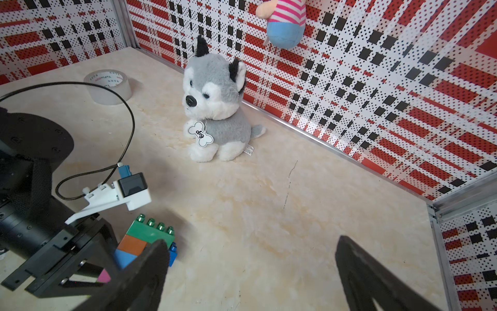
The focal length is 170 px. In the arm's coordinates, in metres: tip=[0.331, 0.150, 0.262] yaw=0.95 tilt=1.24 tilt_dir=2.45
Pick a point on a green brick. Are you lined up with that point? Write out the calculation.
Green brick: pixel (147, 233)
Where the gripper would land if it went straight down: (218, 306)
Offset right in the picture ≈ -0.120 m
Offset up in the picture ≈ 0.072 m
Picture right, in the arm's axes = (cos(yaw), sin(yaw)) = (cos(0.95), sin(0.95)) = (0.582, 0.813)
Picture up, in the arm's axes = (-sin(yaw), cos(yaw)) = (-0.813, 0.582)
Move = offset right · picture right + offset up · picture up = -0.120 · (0.582, 0.813) + 0.072 · (-0.813, 0.582) = (-0.128, -0.056) m
New position = tip + move = (0.331, 0.150) + (-0.128, -0.056) = (0.203, 0.094) m
Length of the move = √((-0.128)² + (-0.056)²) = 0.140 m
Lined up (within 0.02 m)? 0.140 ≥ 0.02, so no
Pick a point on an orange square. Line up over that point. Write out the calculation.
Orange square: pixel (132, 245)
Where the gripper would land if it went straight down: (218, 306)
Offset right in the picture ≈ -0.134 m
Offset up in the picture ≈ 0.055 m
Picture right, in the arm's axes = (cos(yaw), sin(yaw)) = (cos(0.95), sin(0.95)) = (0.582, 0.813)
Picture up, in the arm's axes = (-sin(yaw), cos(yaw)) = (-0.813, 0.582)
Move = offset right · picture right + offset up · picture up = -0.134 · (0.582, 0.813) + 0.055 · (-0.813, 0.582) = (-0.123, -0.077) m
New position = tip + move = (0.331, 0.150) + (-0.123, -0.077) = (0.208, 0.073) m
Length of the move = √((-0.123)² + (-0.077)²) = 0.145 m
Lined up before the move (within 0.02 m)? 0.145 ≥ 0.02, so no
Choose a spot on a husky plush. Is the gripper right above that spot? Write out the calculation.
Husky plush: pixel (214, 78)
Where the gripper would land if it went straight down: (218, 306)
Offset right in the picture ≈ -0.053 m
Offset up in the picture ≈ 0.256 m
Picture right, in the arm's axes = (cos(yaw), sin(yaw)) = (cos(0.95), sin(0.95)) = (0.582, 0.813)
Picture up, in the arm's axes = (-sin(yaw), cos(yaw)) = (-0.813, 0.582)
Move = offset right · picture right + offset up · picture up = -0.053 · (0.582, 0.813) + 0.256 · (-0.813, 0.582) = (-0.239, 0.106) m
New position = tip + move = (0.331, 0.150) + (-0.239, 0.106) = (0.092, 0.256) m
Length of the move = √((-0.239)² + 0.106²) = 0.261 m
Lined up (within 0.02 m)? 0.261 ≥ 0.02, so no
